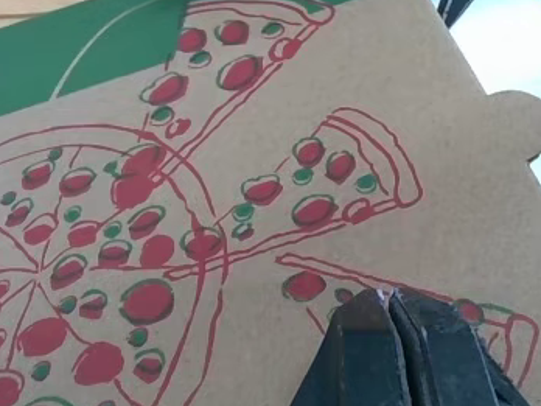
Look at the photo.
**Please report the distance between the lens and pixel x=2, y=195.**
approximately 6.1 inches

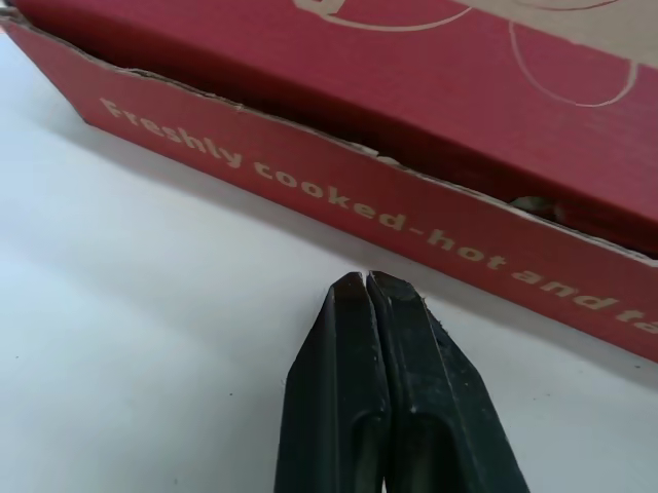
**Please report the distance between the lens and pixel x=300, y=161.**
approximately 3.7 inches

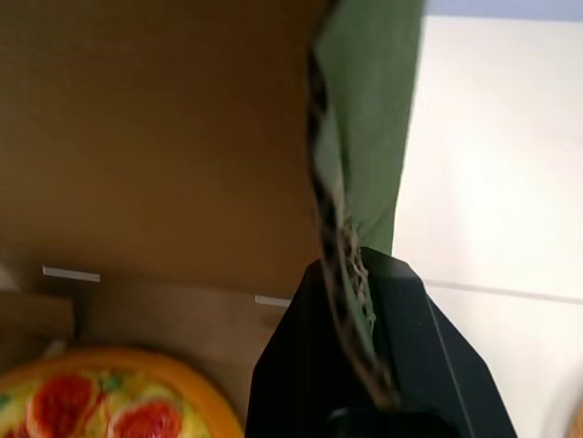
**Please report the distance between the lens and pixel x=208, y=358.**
approximately 9.9 inches

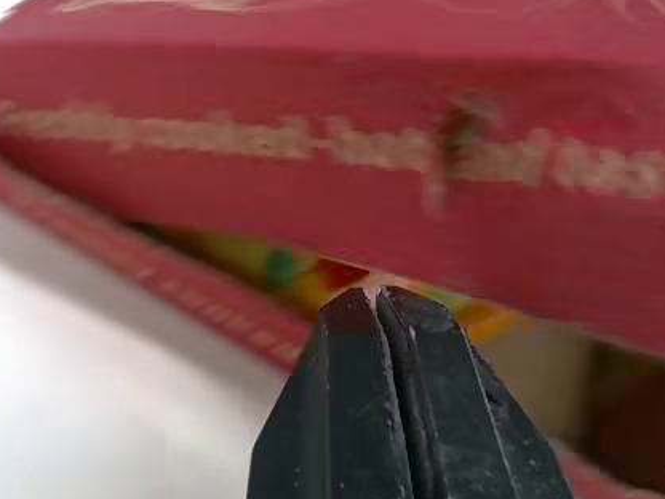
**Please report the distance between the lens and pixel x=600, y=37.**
approximately 3.6 inches

